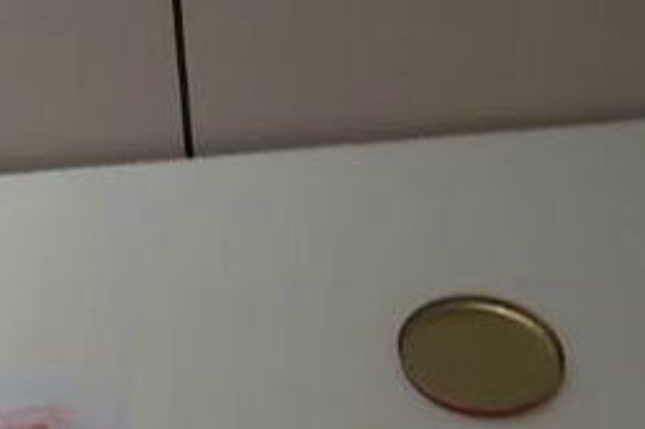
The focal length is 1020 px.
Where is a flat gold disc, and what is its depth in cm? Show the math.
Pixel: (479, 355)
Opposite edges: (399, 357), (564, 357)
Size in the image = 564 - 399 = 165 px
True size ≈ 6.5 cm
Distance from the camera = focal length * true size / size in the image = 1020 * 6.5 / 165 = 40.2 cm
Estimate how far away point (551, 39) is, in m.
0.51
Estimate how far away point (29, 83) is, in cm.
51.5
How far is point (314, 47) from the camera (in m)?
0.51
